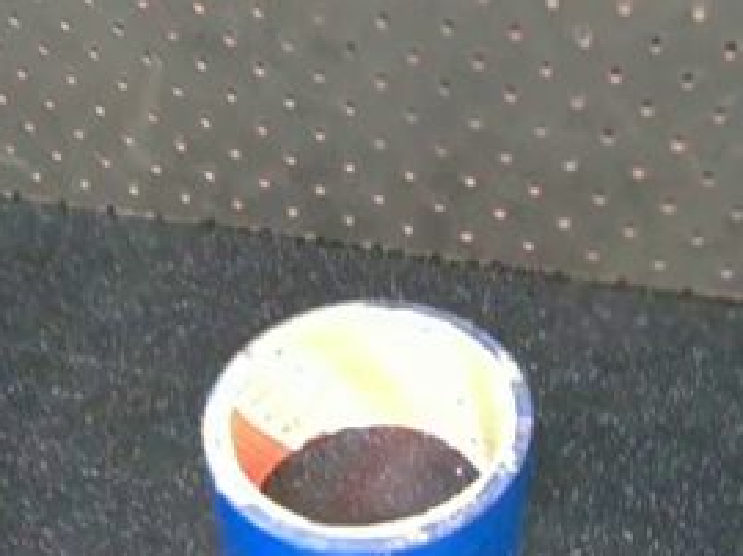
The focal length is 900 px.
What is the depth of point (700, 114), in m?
0.331
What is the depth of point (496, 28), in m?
0.339
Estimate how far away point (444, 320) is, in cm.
27.6
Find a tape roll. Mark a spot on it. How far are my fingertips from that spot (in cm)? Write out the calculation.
Where the fingertips would meet: at (366, 423), depth ≈ 9.9 cm
Tape roll: at (364, 367), depth ≈ 28.7 cm
Ahead = object depth - fingertip depth = 28.7 - 9.9 = 18.8 cm
Right of the fingertips ≈ 0.0 cm
Down from the fingertips ≈ 4.0 cm
Total distance = √(ahead² + right² + down²) = √(18.8² + 0.0² + 4.0²) = 19.2 cm
